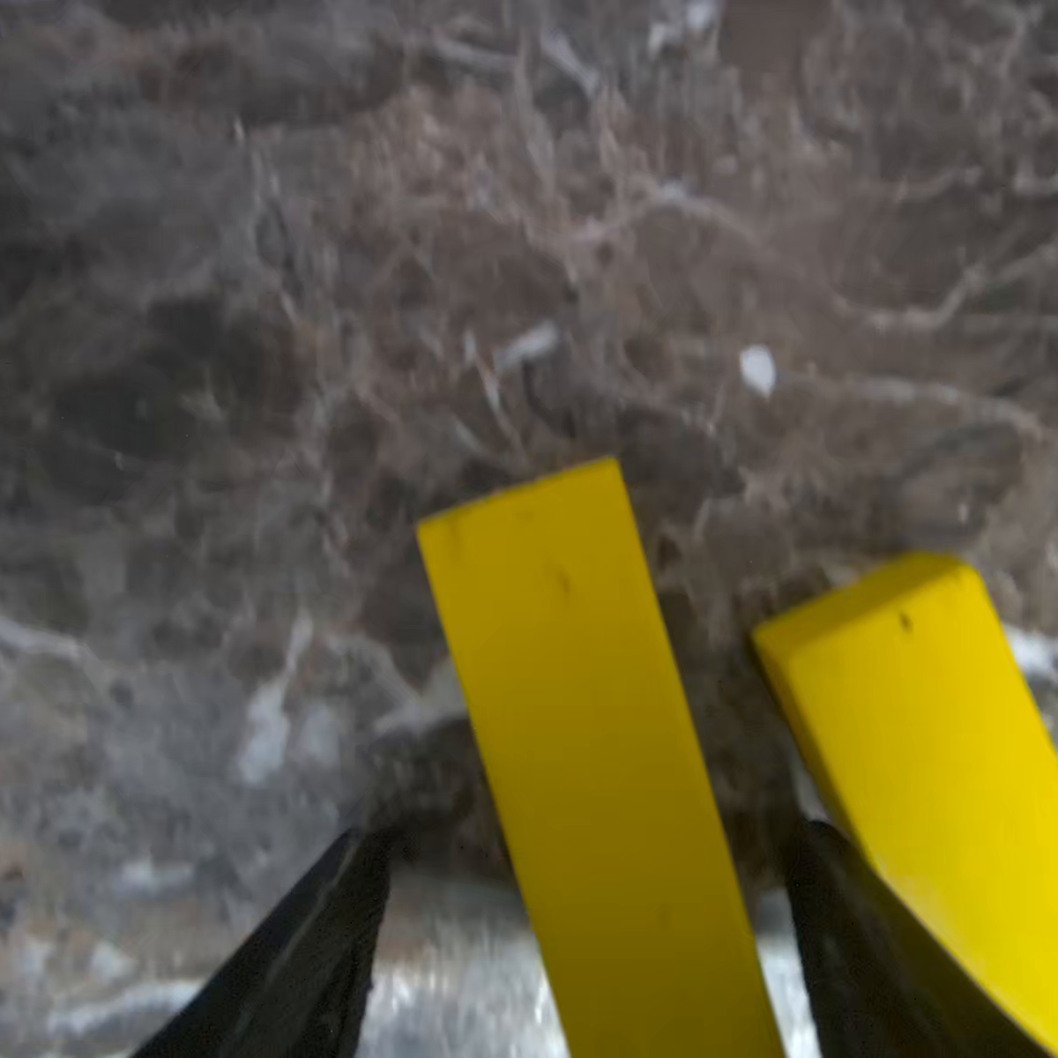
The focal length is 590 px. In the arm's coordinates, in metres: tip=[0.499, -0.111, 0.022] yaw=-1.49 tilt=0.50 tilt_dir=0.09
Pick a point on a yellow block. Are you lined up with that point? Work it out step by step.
Yellow block: at (646, 846)
Where the gripper would land: (576, 848)
Gap right in the picture ~ 0.010 m
Gap up in the picture ~ 0.008 m
Picture right, in the arm's axes = (cos(yaw), sin(yaw)) = (cos(-1.49), sin(-1.49)) = (0.081, -0.997)
Picture up, in the arm's axes = (-sin(yaw), cos(yaw)) = (0.997, 0.081)
Move = gap right * picture right + gap up * picture up = 0.010 * (0.081, -0.997) + 0.008 * (0.997, 0.081) = (0.009, -0.009) m
Target = tip + move = (0.499, -0.111) + (0.009, -0.009) = (0.508, -0.120) m
Length of the move = sqrt(0.009**2 + (-0.009)**2) = 0.013 m
Lined up (within 0.02 m)? 0.013 < 0.02, so yes
